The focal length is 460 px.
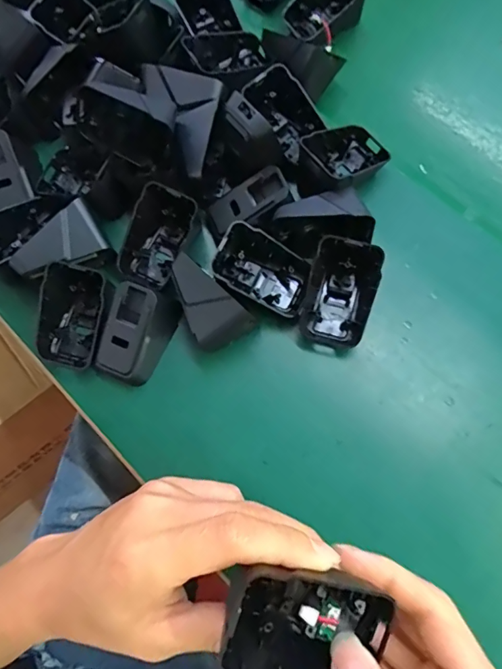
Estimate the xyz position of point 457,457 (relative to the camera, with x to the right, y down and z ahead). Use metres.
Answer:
(0.134, 0.080, 0.296)

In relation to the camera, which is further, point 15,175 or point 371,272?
point 15,175

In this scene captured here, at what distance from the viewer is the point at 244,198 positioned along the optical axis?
325 millimetres

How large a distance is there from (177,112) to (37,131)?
0.130 meters

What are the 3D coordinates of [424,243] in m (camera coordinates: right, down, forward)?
(0.129, -0.067, 0.340)

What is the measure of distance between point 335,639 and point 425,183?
0.314 m

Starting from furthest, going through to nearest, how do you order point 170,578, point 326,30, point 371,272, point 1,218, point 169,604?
point 326,30, point 1,218, point 371,272, point 169,604, point 170,578

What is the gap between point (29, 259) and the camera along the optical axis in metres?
0.310

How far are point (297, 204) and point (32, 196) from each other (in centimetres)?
20.3

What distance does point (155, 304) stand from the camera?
30.0cm

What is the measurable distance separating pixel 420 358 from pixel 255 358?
11.4 centimetres

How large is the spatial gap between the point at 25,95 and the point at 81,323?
18.3cm

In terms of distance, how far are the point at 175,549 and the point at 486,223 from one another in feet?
1.052

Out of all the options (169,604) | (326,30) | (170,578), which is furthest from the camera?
(326,30)

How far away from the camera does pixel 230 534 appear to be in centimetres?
17.9

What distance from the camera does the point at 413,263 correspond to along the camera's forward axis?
1.091 ft

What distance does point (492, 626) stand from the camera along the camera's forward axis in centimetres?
27.1

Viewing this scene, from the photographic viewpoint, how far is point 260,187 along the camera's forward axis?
335mm

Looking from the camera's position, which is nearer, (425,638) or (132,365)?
(425,638)

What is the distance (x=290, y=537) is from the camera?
0.620 feet

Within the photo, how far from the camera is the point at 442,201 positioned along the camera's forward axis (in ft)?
1.169

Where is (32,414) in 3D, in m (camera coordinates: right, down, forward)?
(-0.327, 0.120, 0.685)

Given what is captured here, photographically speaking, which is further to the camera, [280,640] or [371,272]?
[371,272]
